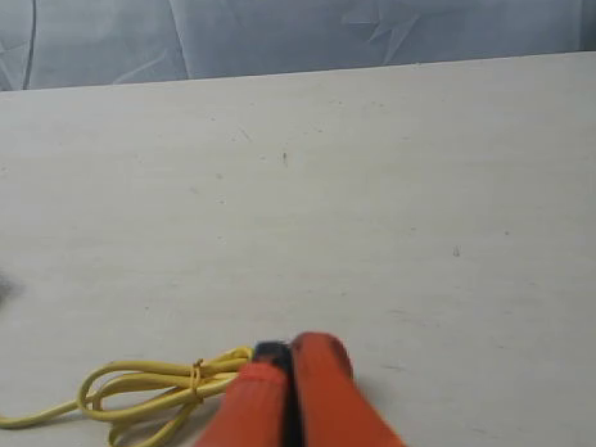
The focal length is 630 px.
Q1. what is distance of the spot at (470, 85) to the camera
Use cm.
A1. Around 60.7cm.

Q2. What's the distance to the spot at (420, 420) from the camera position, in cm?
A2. Close to 31.6cm.

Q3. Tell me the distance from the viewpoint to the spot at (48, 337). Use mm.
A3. That's 387mm.

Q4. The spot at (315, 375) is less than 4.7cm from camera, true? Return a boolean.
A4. False

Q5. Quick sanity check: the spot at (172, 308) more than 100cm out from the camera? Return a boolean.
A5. False

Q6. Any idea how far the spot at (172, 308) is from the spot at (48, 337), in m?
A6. Approximately 0.077m.

